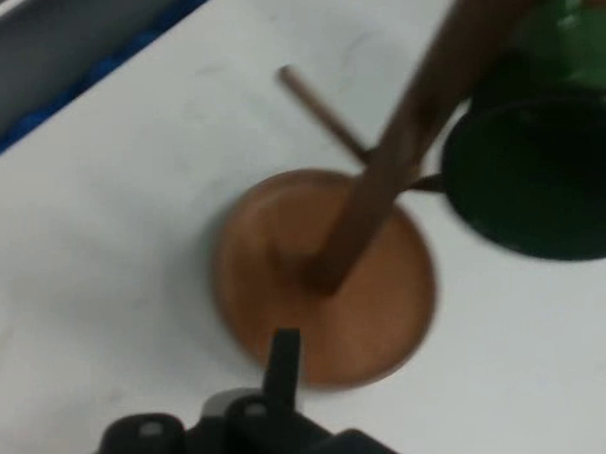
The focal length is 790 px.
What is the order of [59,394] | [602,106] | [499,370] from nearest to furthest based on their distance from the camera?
[602,106] → [59,394] → [499,370]

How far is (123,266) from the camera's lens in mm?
494

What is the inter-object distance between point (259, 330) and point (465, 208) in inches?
7.94

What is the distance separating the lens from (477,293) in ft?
1.775

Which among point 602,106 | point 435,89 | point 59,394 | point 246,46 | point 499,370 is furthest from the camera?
point 246,46

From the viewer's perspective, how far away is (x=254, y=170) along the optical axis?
546 mm

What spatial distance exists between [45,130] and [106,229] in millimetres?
82

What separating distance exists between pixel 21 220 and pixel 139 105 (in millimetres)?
114

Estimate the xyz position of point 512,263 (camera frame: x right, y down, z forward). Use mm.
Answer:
(149, 26, 559)

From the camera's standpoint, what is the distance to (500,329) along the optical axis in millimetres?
532

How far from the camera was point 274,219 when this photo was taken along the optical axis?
0.521 meters

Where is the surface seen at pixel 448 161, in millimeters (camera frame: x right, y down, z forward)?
(58, -26, 314)

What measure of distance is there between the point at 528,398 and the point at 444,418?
0.061 meters

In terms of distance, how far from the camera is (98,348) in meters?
0.468

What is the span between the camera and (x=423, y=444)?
0.483 m

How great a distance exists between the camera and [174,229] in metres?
0.512

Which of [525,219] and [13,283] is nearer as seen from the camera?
[525,219]

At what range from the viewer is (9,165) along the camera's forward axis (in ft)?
1.669

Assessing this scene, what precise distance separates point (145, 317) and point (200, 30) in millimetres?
229

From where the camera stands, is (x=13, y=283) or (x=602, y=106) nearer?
(x=602, y=106)

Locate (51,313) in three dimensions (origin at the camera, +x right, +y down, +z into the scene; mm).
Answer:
(-145, 50, 471)

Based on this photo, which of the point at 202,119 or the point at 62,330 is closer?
the point at 62,330

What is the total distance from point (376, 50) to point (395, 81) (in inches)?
1.25
